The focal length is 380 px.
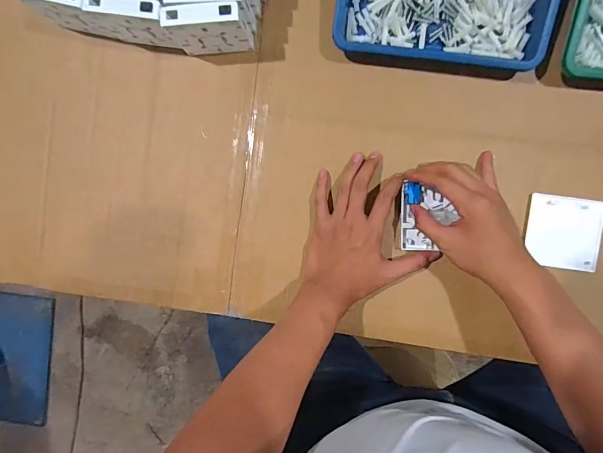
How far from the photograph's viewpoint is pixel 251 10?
1.462 feet

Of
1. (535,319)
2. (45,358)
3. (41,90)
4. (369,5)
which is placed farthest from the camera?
(45,358)

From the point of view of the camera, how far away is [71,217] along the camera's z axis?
51.9 centimetres

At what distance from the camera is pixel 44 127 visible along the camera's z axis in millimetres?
513

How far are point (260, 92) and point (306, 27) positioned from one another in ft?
0.325

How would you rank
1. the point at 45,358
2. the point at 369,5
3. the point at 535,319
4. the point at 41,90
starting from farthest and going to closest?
1. the point at 45,358
2. the point at 41,90
3. the point at 369,5
4. the point at 535,319

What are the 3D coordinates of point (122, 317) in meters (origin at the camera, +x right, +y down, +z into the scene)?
(-0.603, 0.306, 1.292)

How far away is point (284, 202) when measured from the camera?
504 millimetres

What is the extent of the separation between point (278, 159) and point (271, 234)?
9.9cm

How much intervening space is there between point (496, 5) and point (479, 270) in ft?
0.994

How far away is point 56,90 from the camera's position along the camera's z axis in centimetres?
50.9

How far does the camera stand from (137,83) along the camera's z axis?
0.504m

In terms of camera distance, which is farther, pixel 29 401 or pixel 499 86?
pixel 29 401

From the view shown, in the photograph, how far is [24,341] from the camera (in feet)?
4.335

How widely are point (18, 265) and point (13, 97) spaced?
232 mm

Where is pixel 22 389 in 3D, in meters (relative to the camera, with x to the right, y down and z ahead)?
(-0.965, 0.561, 1.337)

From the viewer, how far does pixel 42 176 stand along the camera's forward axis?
516 millimetres

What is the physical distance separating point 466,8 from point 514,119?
14.7 cm

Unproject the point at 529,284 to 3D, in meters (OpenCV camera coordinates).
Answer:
(0.226, 0.057, 0.376)

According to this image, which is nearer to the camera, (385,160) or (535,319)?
(535,319)

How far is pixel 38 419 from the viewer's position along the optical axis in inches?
53.04

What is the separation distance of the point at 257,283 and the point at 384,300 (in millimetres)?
167

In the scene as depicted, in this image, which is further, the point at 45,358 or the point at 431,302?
the point at 45,358
